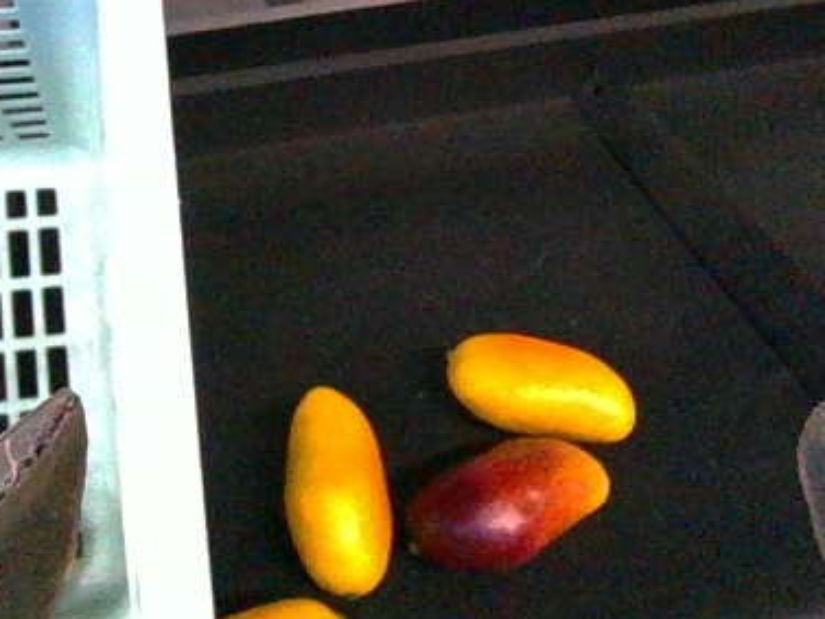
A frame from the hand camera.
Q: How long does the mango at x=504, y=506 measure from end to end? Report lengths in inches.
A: 4.7 inches
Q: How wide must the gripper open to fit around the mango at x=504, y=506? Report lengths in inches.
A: 2.5 inches
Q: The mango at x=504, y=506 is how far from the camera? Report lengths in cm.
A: 48.9 centimetres
